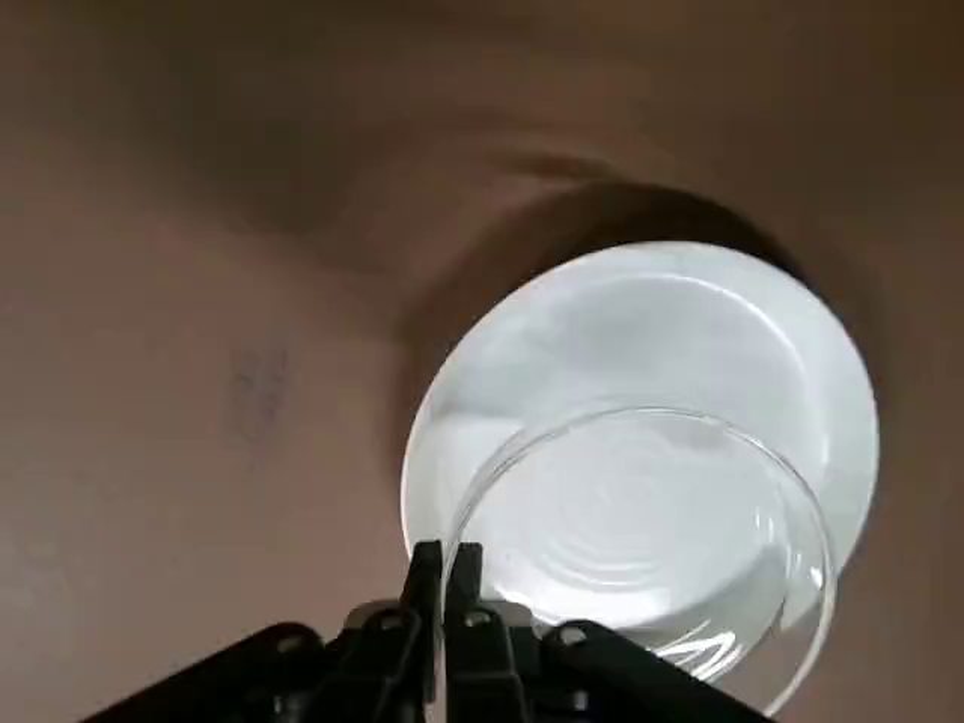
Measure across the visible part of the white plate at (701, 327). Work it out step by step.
True size: about 16.9 cm
Edge pixels: (427, 391), (874, 408)
Size in pixels = sqrt((874 - 427)^2 + (408 - 391)^2) = 447 px
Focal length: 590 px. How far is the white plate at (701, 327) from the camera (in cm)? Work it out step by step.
Distance = focal length * true size / size in pixels = 590 * 16.9 / 447 = 22.3 cm
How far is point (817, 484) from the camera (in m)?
0.241
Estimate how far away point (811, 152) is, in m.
0.216
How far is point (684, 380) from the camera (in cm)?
22.8
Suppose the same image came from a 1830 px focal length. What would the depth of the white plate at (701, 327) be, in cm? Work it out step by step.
Distance = focal length * true size / size in pixels = 1830 * 16.9 / 447 = 69.2 cm
